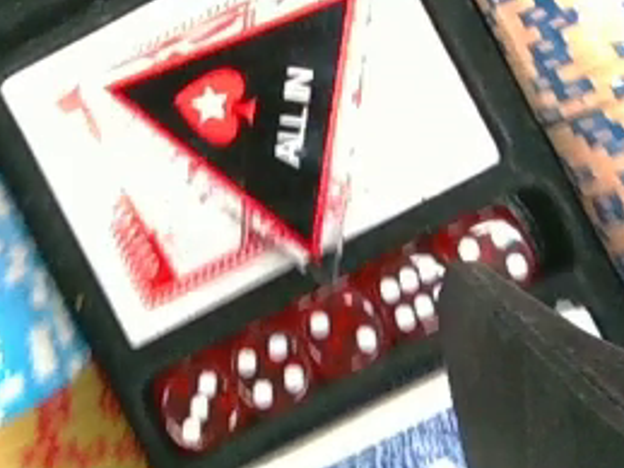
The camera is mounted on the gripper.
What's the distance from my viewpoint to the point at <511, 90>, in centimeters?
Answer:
Its depth is about 21 cm.
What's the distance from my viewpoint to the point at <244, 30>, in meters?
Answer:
Somewhere near 0.20 m.
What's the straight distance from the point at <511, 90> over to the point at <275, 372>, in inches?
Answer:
Roughly 3 in.
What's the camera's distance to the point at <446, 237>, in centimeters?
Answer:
21 cm from the camera.
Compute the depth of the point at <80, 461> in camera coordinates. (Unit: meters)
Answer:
It's roughly 0.19 m from the lens.
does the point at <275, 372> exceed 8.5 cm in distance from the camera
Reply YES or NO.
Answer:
YES
